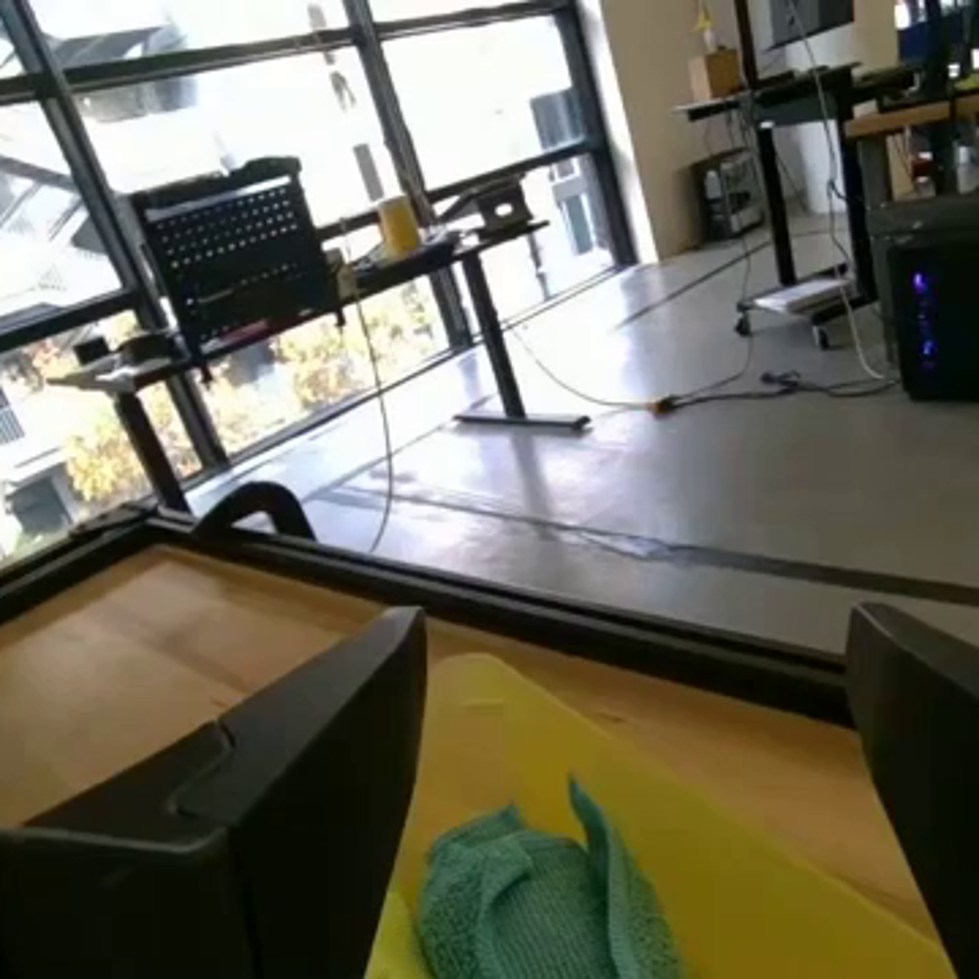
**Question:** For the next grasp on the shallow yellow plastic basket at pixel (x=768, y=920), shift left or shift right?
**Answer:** right

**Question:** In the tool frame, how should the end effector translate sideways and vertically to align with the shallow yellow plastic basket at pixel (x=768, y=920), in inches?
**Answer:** 1.9 right; 5.5 down

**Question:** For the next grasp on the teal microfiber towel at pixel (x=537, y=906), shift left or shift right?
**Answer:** left

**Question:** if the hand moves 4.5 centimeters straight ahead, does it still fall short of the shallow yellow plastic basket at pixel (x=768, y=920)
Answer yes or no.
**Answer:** yes

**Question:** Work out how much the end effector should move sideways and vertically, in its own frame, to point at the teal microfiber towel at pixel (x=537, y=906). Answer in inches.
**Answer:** 0.6 left; 5.4 down

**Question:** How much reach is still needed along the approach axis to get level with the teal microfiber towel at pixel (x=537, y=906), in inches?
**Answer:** 3.6

